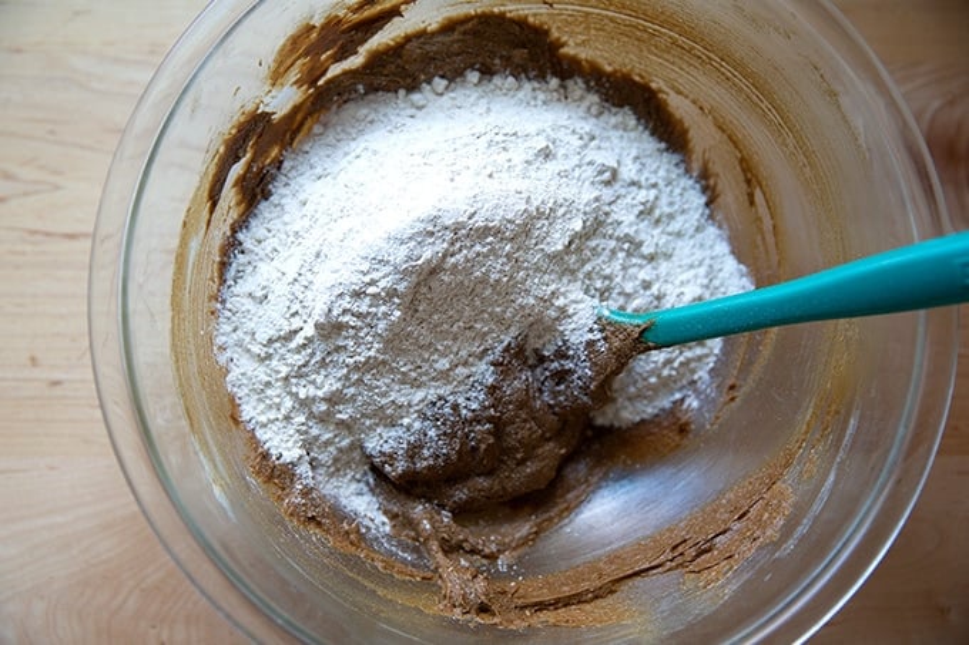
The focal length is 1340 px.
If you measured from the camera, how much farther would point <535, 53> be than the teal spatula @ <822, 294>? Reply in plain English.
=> Taking the teal spatula @ <822, 294> as the reference, point <535, 53> is farther away by 8.6 cm.
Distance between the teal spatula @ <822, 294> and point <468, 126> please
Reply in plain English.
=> Measured point to point, the teal spatula @ <822, 294> and point <468, 126> are 14.8 cm apart.
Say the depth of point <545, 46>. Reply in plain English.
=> The distance from the camera to point <545, 46> is 51.4 cm.
